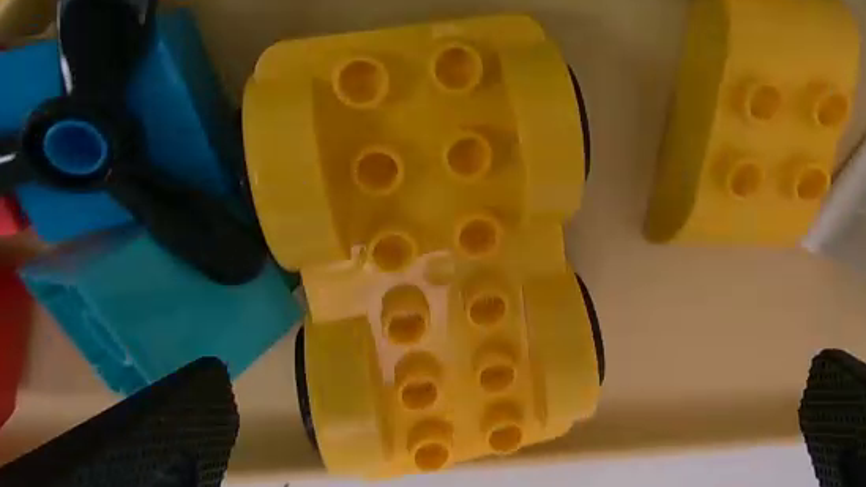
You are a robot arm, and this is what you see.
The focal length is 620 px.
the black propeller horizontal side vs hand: left
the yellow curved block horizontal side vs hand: right
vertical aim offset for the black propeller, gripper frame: 4.2 cm up
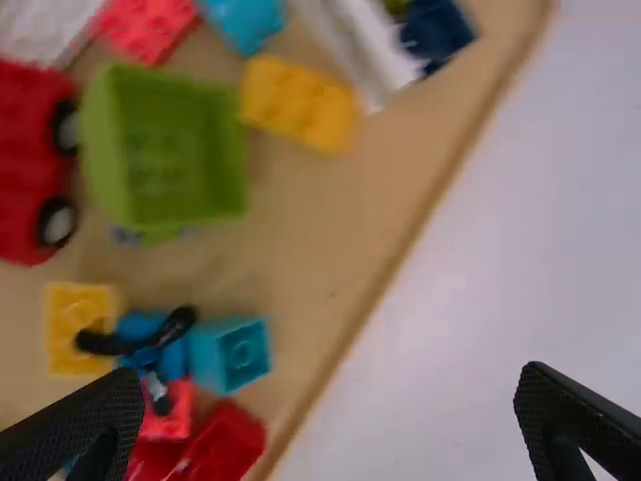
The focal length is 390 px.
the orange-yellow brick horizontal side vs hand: left
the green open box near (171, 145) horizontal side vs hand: left
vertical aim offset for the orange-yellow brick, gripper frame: 5.0 cm up
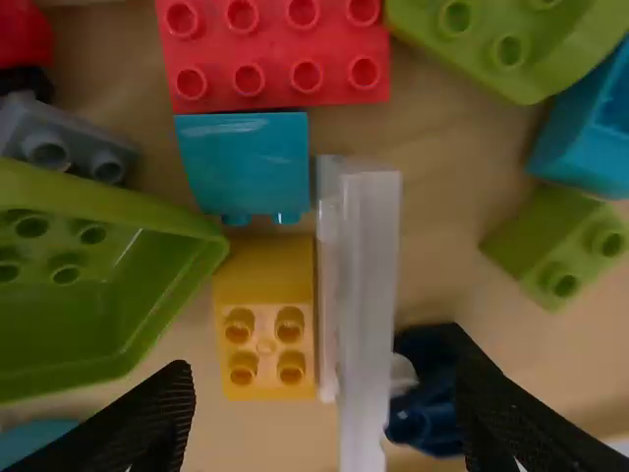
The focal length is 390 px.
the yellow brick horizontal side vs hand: left
